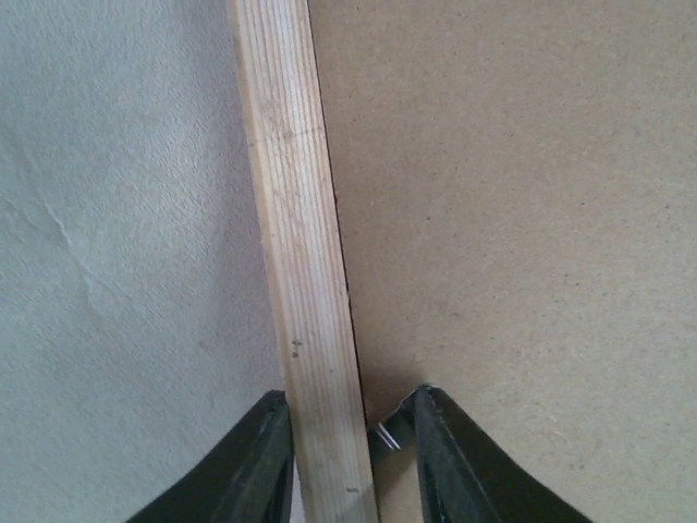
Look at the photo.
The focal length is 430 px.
Distance from camera to the pale rail at pixel 298,240 minus distance to pixel 242,502: what is it?
Answer:
2.5 cm
camera to pixel 29,65 distance pls
Answer:
10.0 cm
Give me the range from the camera to pixel 143,74.
Answer:
10.0 cm
How far into the scene is pixel 451,181, counting from the camera?
Answer:
10.1 cm
Estimate, in the real 3D scene, the distance from the pale rail at pixel 298,240 to pixel 29,65.
Answer:
8.0 cm
